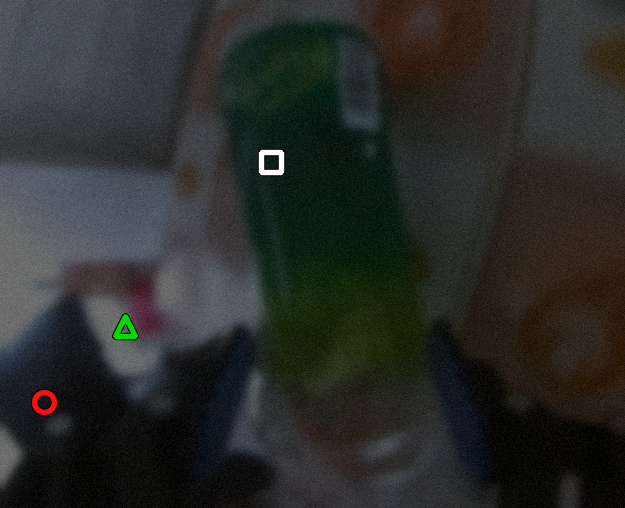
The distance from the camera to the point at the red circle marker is 0.13 meters.
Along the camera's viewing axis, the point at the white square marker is 0.10 meters out.
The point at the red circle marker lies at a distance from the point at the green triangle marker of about 1.88 meters.
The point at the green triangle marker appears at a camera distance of 1.77 meters.
